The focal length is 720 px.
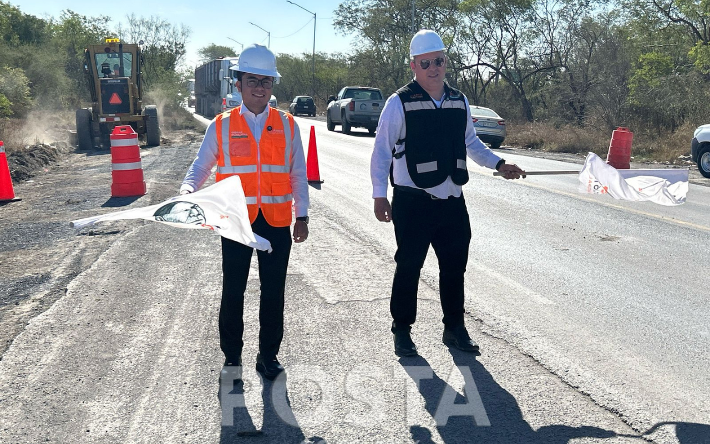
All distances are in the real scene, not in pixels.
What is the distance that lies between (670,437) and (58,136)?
80.3ft

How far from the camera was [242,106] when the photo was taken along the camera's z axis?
3992 millimetres

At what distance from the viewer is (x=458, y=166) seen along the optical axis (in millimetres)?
4551

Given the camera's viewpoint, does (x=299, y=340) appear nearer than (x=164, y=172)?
Yes

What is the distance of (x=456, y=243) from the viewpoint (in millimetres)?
4617

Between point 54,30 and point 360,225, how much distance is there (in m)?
53.2

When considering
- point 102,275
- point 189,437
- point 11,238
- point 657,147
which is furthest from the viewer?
point 657,147

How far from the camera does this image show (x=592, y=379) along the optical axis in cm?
409

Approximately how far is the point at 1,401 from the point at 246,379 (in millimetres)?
1305

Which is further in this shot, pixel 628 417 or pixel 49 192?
pixel 49 192

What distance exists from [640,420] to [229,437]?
79.7 inches

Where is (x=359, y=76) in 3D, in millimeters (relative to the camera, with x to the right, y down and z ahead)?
(320, -11190, 55562)

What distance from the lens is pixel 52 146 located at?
2061cm

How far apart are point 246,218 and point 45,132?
24.1 meters

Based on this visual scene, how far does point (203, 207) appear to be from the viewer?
379 cm

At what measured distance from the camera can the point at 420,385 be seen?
4.07 meters

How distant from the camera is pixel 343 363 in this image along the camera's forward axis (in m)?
4.38

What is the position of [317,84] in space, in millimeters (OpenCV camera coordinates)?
(-3839, -14132, 74125)

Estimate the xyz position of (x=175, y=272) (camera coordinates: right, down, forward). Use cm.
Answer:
(-165, 46, 661)

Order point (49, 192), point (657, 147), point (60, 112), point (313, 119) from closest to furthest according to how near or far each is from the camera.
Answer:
point (49, 192), point (657, 147), point (60, 112), point (313, 119)

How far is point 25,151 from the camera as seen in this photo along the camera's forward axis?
17484 mm

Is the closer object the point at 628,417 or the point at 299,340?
the point at 628,417

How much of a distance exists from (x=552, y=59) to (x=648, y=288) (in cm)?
3103
